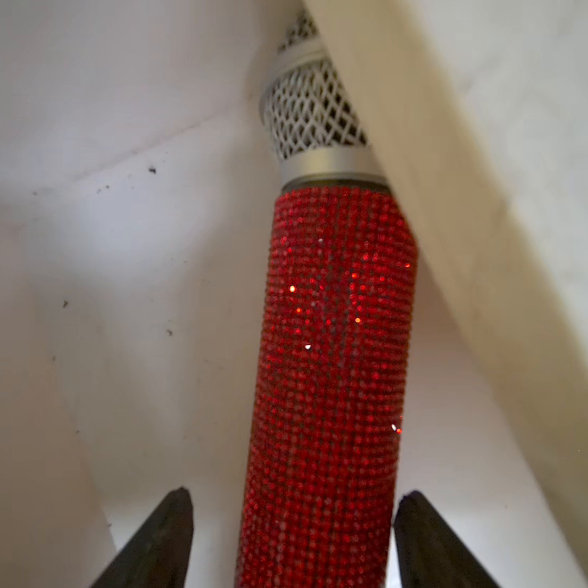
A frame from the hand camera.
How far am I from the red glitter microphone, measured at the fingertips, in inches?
0.6 inches
